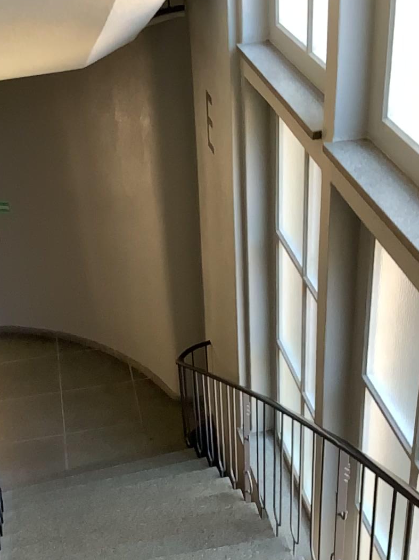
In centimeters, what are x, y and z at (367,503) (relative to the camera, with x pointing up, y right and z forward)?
(-86, 61, 324)

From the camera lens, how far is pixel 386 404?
3875mm

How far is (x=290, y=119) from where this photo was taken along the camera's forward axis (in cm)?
422

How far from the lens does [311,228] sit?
4.03 m

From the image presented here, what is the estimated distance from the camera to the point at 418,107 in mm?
3285

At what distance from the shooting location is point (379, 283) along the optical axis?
3.94m

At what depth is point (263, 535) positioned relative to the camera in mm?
4794

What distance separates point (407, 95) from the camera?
135 inches

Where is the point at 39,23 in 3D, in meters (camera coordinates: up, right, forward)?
(1.25, -0.83, 4.29)

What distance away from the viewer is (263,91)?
15.1ft

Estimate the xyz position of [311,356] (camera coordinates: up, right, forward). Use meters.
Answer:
(-0.38, 0.51, 4.29)

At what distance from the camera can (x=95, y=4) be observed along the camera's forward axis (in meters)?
4.16
